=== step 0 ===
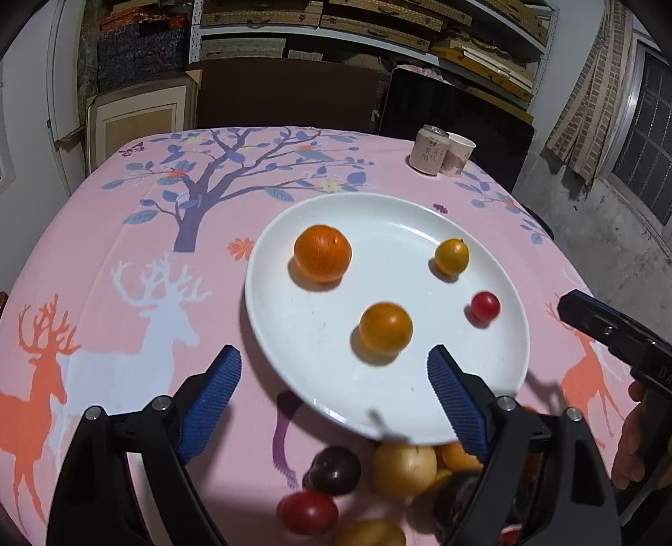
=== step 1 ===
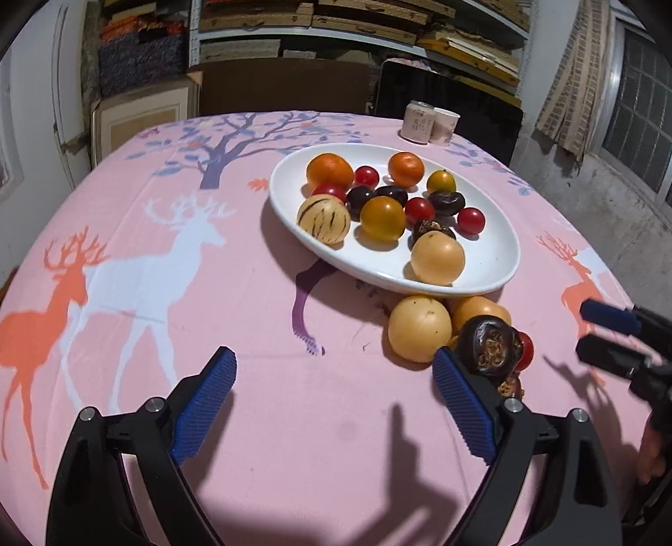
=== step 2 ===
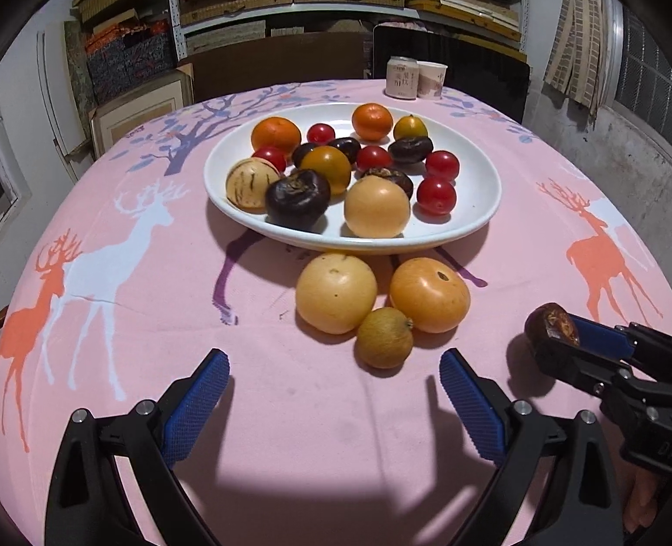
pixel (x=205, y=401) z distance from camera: 9 cm
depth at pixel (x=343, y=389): 12 cm
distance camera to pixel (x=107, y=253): 18 cm
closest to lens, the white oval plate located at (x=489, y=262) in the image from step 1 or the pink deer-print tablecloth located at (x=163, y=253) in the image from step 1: the pink deer-print tablecloth
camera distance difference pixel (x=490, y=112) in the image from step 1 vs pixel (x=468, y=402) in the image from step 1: 110 cm
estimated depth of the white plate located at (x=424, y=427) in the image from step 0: 14 cm
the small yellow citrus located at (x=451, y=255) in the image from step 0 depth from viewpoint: 25 cm
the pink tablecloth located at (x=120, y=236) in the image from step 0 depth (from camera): 22 cm
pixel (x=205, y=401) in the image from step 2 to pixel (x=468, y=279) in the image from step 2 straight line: 17 cm
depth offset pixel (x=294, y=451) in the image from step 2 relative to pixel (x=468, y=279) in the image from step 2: -6 cm
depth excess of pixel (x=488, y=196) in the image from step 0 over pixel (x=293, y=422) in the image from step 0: 32 cm
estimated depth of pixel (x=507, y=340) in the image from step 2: 13 cm
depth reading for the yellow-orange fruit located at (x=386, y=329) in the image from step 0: 17 cm
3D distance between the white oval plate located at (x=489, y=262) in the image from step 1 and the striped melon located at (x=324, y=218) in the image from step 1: 17 cm
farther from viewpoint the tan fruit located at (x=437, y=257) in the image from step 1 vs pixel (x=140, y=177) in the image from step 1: pixel (x=140, y=177) in the image from step 1
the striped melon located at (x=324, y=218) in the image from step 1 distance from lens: 19 cm
